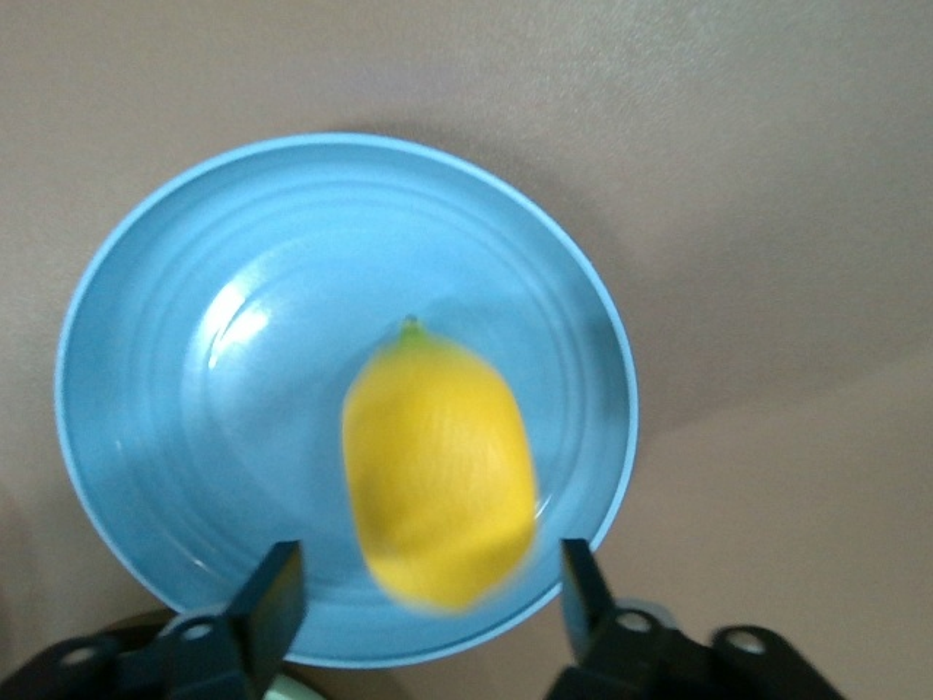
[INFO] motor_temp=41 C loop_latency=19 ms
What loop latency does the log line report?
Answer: 19 ms
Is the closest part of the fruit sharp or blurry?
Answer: Blurry
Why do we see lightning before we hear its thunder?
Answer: Light travels much faster through air than sound does.
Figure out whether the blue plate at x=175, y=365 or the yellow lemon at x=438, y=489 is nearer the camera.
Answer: the yellow lemon
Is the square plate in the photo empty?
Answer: The plate is round, and it isn't empty.
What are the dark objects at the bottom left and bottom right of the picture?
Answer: They are the black jaws of a gripper.
